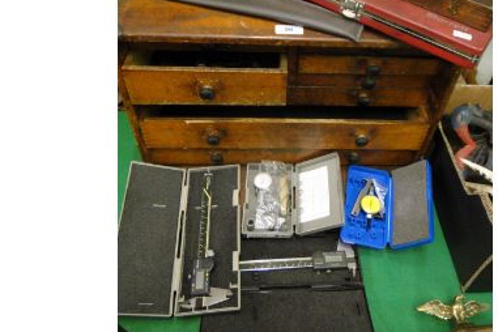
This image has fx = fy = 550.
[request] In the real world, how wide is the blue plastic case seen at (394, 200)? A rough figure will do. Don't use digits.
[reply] fifteen centimetres
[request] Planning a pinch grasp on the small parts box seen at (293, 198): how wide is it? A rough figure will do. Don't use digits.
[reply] eighteen centimetres
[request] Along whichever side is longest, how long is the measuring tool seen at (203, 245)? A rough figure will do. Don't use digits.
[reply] twenty centimetres
